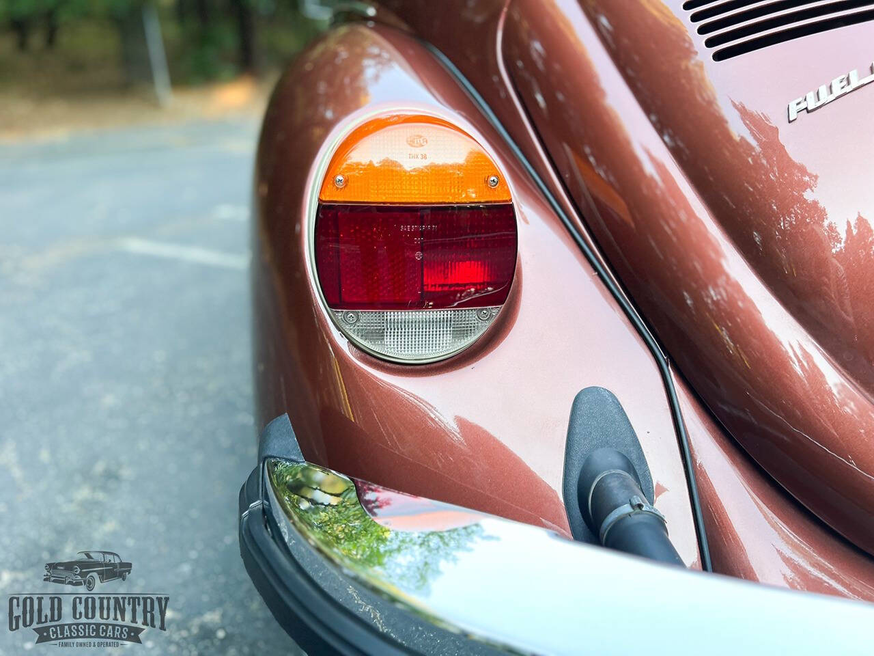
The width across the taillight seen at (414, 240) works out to 18 centimetres.
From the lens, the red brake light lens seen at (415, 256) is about 89 centimetres away.
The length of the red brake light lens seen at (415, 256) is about 17 centimetres.
